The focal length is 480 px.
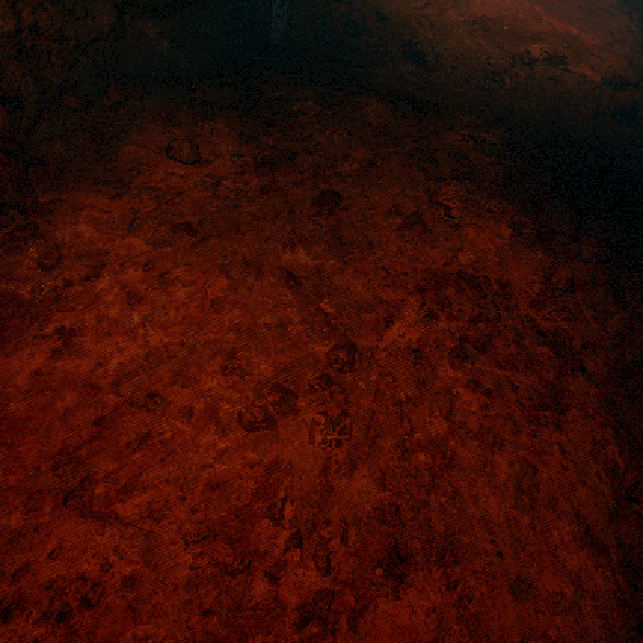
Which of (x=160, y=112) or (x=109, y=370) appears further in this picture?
(x=160, y=112)

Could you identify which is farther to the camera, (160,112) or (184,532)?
(160,112)

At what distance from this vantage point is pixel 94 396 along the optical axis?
270 centimetres

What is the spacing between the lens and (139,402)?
2.73 metres

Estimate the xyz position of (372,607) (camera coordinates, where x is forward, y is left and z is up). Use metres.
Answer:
(2.18, -0.24, -1.29)

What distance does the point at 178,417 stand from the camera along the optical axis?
8.78ft

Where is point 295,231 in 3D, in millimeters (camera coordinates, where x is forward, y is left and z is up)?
(3565, 178, 661)

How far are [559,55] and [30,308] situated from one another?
6566 millimetres

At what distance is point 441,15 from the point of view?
21.6 ft

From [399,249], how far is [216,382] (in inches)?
63.0

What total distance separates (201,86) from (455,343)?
129 inches

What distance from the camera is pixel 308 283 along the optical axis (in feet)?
10.9

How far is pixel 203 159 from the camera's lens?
3.90 metres

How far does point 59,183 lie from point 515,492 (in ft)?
11.4

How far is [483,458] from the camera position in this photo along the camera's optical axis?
2.59 meters

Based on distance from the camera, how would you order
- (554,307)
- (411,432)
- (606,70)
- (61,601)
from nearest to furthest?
(61,601) < (411,432) < (554,307) < (606,70)

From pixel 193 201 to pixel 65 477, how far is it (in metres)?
2.06

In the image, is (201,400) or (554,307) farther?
(554,307)

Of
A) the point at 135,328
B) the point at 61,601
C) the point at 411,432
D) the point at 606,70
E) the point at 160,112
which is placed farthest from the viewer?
the point at 606,70

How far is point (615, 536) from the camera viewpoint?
7.80 ft

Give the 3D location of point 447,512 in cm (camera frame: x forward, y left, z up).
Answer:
(247, -66, -99)

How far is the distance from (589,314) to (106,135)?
12.9 ft

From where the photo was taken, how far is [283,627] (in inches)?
81.4
